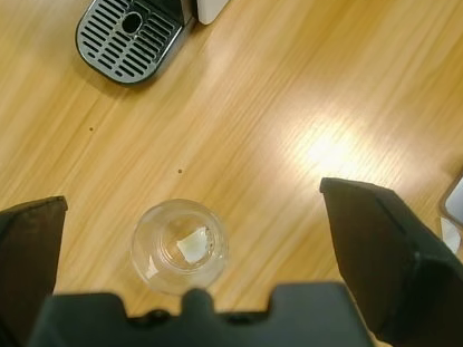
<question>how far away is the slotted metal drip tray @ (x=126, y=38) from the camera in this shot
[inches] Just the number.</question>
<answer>11.7</answer>
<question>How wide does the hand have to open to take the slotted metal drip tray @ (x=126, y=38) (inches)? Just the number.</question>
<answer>3.2</answer>
